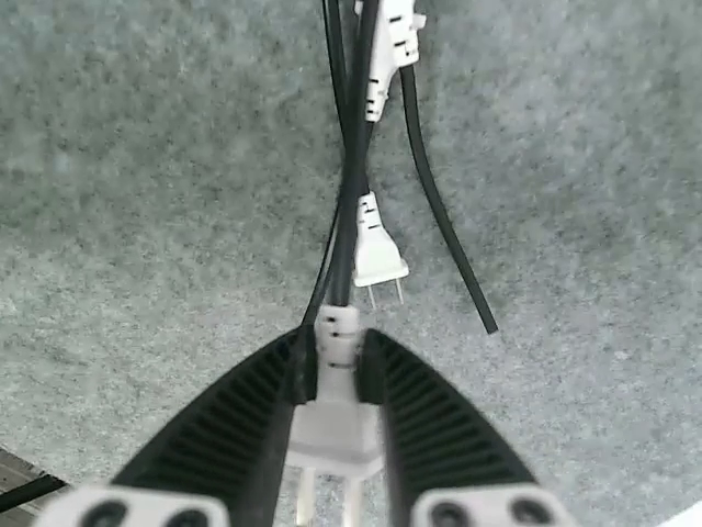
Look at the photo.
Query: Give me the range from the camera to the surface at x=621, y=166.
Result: I'd estimate 21.6 centimetres.
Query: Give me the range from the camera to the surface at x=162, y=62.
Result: I'd estimate 17.9 centimetres.
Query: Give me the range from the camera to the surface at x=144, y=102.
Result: I'd estimate 18.5 centimetres.
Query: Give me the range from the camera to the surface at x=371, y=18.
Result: I'd estimate 17.0 centimetres.
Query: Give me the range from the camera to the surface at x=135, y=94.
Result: I'd estimate 18.3 centimetres.
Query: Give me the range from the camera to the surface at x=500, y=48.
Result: I'd estimate 19.0 centimetres.
